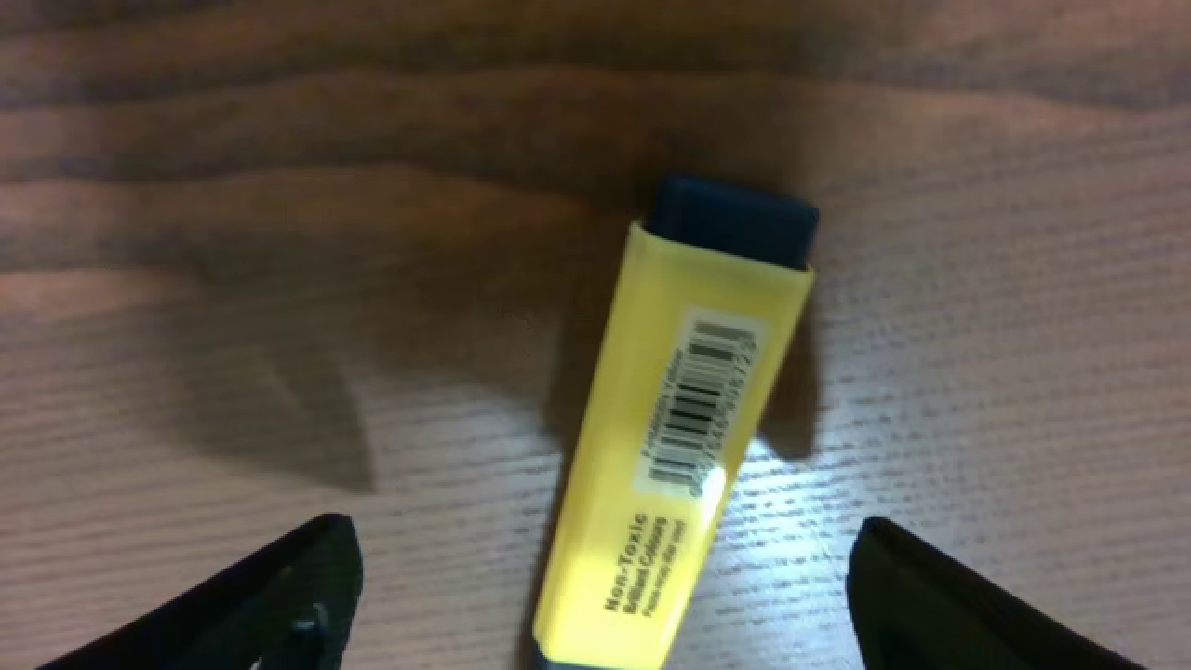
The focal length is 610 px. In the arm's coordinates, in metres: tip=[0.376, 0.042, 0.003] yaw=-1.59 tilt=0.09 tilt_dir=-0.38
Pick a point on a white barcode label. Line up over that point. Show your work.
White barcode label: at (717, 347)
Where the gripper would land: (593, 548)
Offset right in the image ≈ 0.016 m
Offset up in the image ≈ 0.035 m
Image right, in the arm's axes = (cos(yaw), sin(yaw)) = (cos(-1.59), sin(-1.59)) = (-0.019, -1.000)
Image up, in the arm's axes = (-sin(yaw), cos(yaw)) = (1.000, -0.019)
Move = offset right × image right + offset up × image up = 0.016 × (-0.019, -1.000) + 0.035 × (1.000, -0.019) = (0.035, -0.017) m
New position = tip + move = (0.376, 0.042) + (0.035, -0.017) = (0.411, 0.025) m
Length of the move = √(0.035² + (-0.017)²) = 0.039 m
Lined up before the move (within 0.02 m)? 0.039 ≥ 0.02, so no
